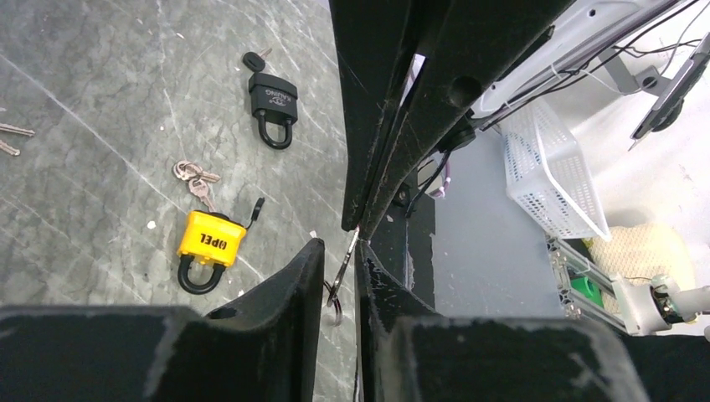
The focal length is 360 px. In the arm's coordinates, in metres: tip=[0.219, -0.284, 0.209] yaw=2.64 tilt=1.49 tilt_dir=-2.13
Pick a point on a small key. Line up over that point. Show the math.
Small key: at (198, 188)
Going straight down, the gripper lands at: (339, 245)
Gap right in the picture ≈ -0.032 m
Gap up in the picture ≈ 0.126 m
Picture right, in the arm's axes = (cos(yaw), sin(yaw)) = (cos(2.64), sin(2.64)) = (-0.877, 0.481)
Picture up, in the arm's axes = (-sin(yaw), cos(yaw)) = (-0.481, -0.877)
Move = gap right × picture right + gap up × picture up = -0.032 × (-0.877, 0.481) + 0.126 × (-0.481, -0.877) = (-0.033, -0.126) m
New position = tip + move = (0.219, -0.284) + (-0.033, -0.126) = (0.186, -0.410) m
Distance to move = √((-0.033)² + (-0.126)²) = 0.130 m
Lined up before moving (within 0.02 m)? 0.130 ≥ 0.02, so no
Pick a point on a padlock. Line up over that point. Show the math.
Padlock: at (213, 236)
Going straight down, the gripper lands at: (339, 245)
Gap right in the picture ≈ -0.013 m
Gap up in the picture ≈ 0.072 m
Picture right, in the arm's axes = (cos(yaw), sin(yaw)) = (cos(2.64), sin(2.64)) = (-0.877, 0.481)
Picture up, in the arm's axes = (-sin(yaw), cos(yaw)) = (-0.481, -0.877)
Move = gap right × picture right + gap up × picture up = -0.013 × (-0.877, 0.481) + 0.072 × (-0.481, -0.877) = (-0.023, -0.069) m
New position = tip + move = (0.219, -0.284) + (-0.023, -0.069) = (0.196, -0.353) m
Distance to move = √((-0.023)² + (-0.069)²) = 0.073 m
Lined up before moving (within 0.02 m)? 0.073 ≥ 0.02, so no
